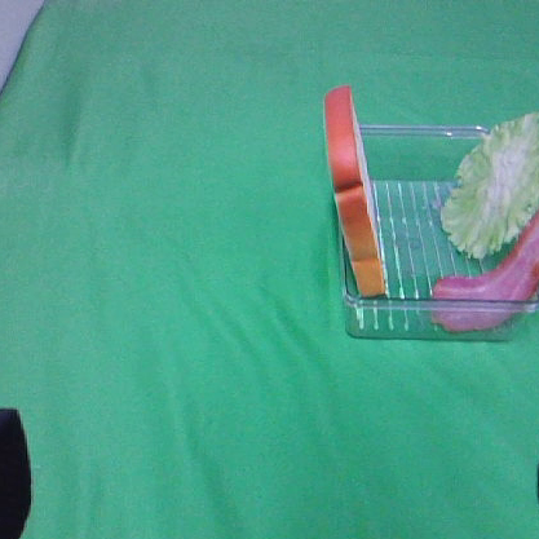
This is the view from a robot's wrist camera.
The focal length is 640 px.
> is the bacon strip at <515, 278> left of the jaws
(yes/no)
No
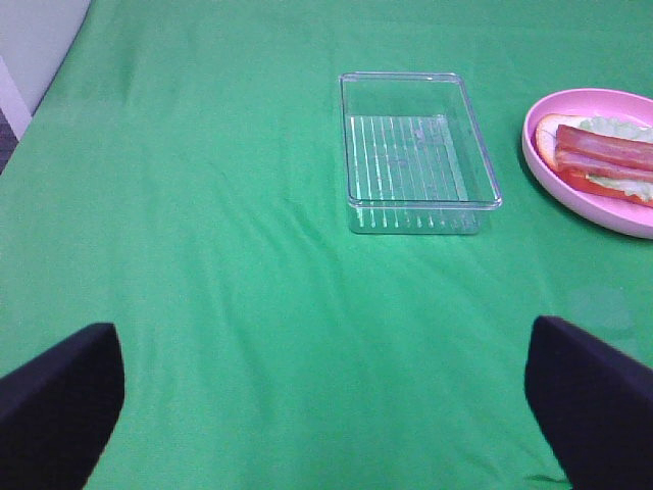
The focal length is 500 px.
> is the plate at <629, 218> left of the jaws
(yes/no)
No
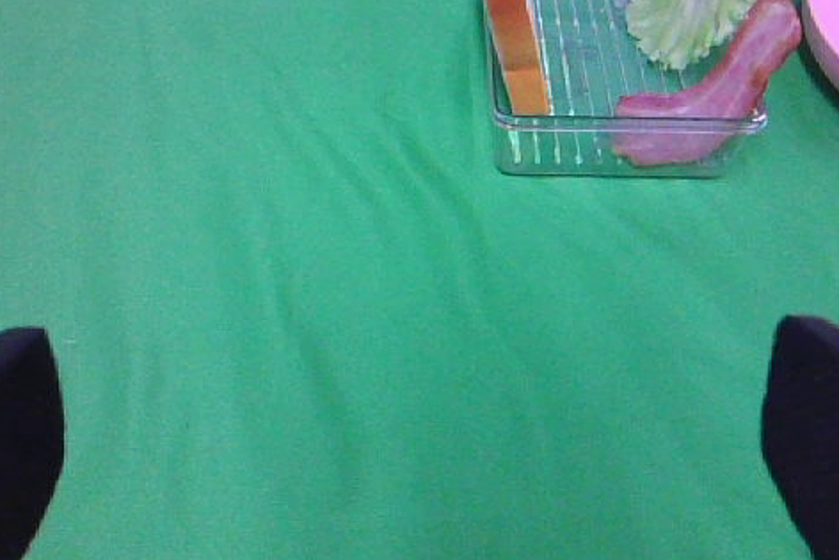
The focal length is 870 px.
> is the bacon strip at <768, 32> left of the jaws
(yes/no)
No
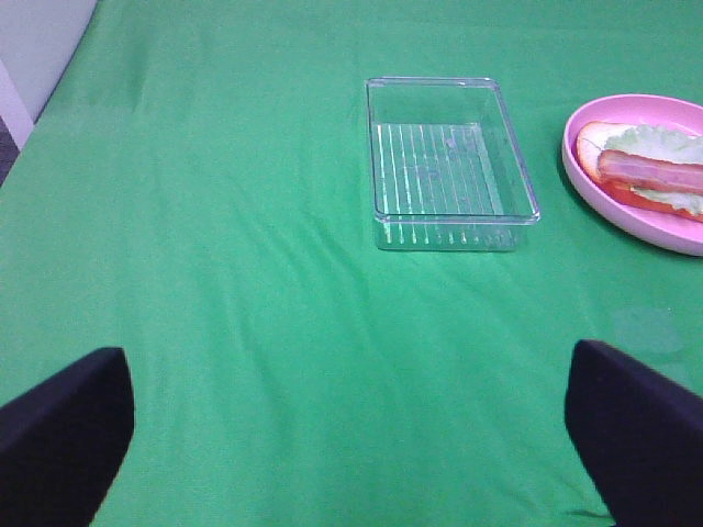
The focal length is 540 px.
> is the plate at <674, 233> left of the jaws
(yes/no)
No
